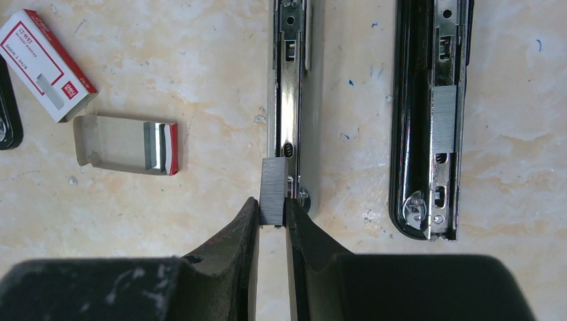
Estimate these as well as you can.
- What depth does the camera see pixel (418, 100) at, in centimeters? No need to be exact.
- 16cm
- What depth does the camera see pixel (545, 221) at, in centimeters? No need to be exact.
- 18cm
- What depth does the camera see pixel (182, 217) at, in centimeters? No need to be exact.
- 23cm
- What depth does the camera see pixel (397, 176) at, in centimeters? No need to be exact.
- 18cm
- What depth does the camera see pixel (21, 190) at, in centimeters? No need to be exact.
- 25cm
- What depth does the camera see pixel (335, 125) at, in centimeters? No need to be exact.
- 19cm
